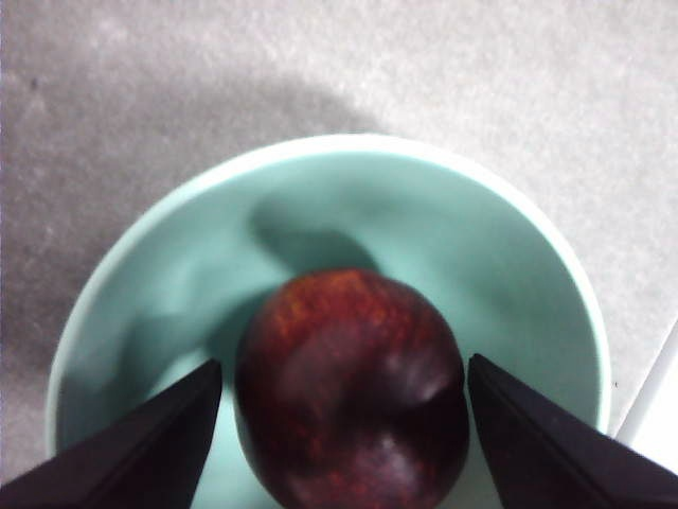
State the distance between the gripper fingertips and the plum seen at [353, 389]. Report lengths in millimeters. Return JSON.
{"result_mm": 25}

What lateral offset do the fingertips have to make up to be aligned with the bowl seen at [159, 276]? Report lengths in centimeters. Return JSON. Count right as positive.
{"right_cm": -5}

